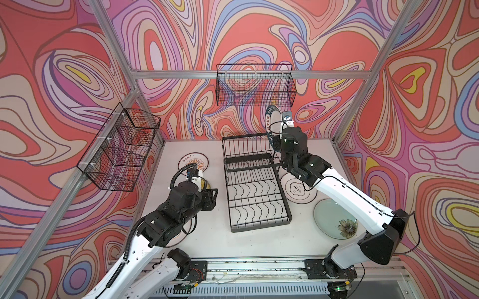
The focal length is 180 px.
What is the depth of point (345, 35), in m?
0.802
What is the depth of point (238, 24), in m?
0.777
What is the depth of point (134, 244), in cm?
44.0
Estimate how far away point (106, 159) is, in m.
0.721
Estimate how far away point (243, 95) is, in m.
1.034
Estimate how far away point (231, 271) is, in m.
0.763
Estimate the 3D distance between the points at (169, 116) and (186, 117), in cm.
9.9
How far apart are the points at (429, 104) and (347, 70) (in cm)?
39.2
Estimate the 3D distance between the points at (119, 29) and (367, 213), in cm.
110.9
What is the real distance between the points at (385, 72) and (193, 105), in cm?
97.9
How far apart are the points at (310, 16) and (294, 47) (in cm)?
12.6
